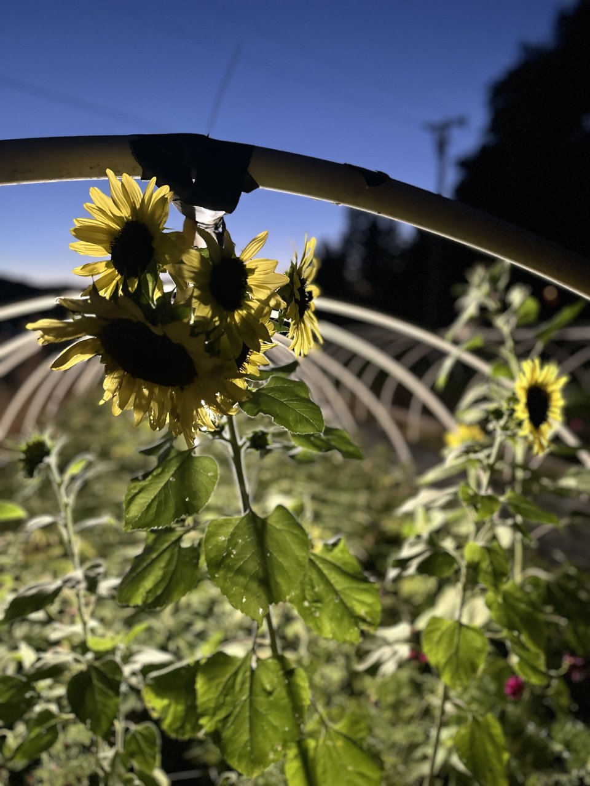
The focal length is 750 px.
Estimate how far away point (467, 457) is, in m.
0.95
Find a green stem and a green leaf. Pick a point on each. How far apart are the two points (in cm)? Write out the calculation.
Green stem: at (69, 540), depth ≈ 96.0 cm
Green leaf: at (252, 707), depth ≈ 73.0 cm
Offset across the image ≈ 27.2 cm
Depth offset = 96.0 - 73.0 = 23.0 cm
Straight-line distance = √(offset across the image² + depth offset²) = √(27.2² + 23.0²) = 35.6 cm
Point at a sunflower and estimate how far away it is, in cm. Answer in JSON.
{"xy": [146, 363], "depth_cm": 55.5}
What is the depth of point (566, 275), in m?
0.69
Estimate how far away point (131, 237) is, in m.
0.58
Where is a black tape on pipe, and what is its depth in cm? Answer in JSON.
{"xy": [196, 168], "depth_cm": 58.4}
